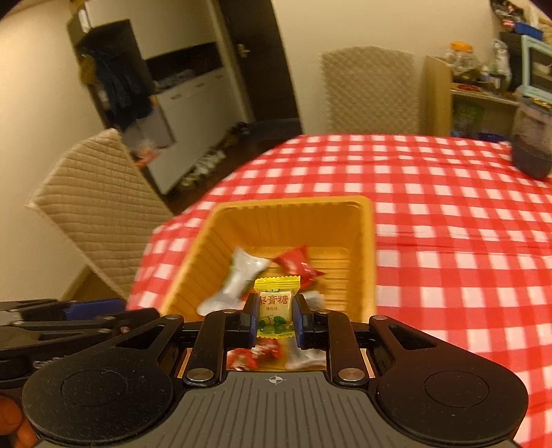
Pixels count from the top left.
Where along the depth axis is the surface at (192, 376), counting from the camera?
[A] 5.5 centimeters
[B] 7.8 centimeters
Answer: A
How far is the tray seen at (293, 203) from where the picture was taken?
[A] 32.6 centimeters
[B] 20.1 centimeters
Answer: A
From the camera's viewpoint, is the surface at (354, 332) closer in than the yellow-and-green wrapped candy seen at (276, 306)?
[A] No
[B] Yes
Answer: B
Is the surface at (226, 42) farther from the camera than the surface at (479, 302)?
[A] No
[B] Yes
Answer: B
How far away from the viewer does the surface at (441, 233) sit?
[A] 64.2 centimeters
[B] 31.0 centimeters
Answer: B
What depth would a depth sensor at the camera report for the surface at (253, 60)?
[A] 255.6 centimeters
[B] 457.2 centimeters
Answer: A
